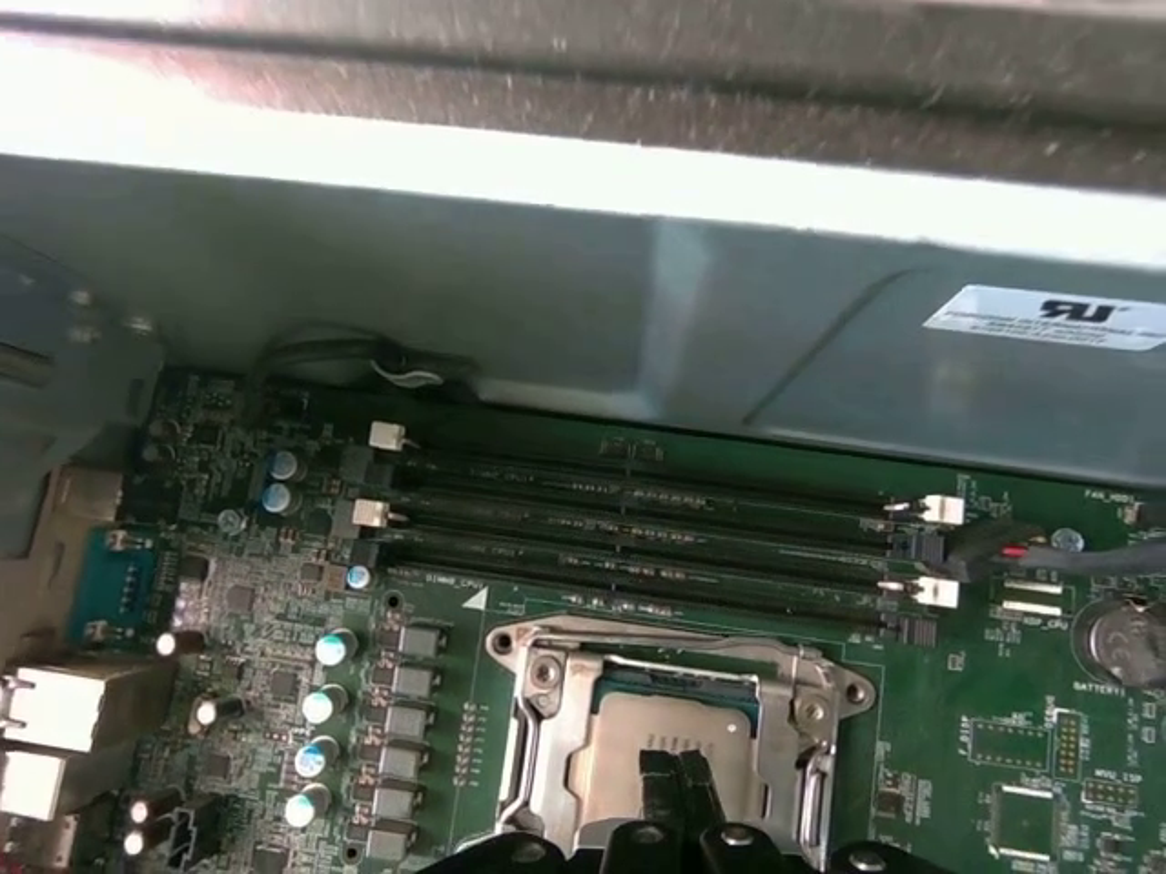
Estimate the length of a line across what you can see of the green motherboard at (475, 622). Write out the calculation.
True size ≈ 26.8 cm
Opposite edges: (81, 622), (1079, 622)
Apparent size = 1079 - 81 = 998 px
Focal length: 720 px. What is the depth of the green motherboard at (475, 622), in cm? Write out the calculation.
Distance from the camera = focal length * true size / apparent size = 720 * 26.8 / 998 = 19.3 cm
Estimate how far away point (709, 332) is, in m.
0.12
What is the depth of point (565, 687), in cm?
18.5
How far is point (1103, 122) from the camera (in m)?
0.05
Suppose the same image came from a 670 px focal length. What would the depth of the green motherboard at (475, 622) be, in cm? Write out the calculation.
Distance from the camera = focal length * true size / apparent size = 670 * 26.8 / 998 = 18.0 cm
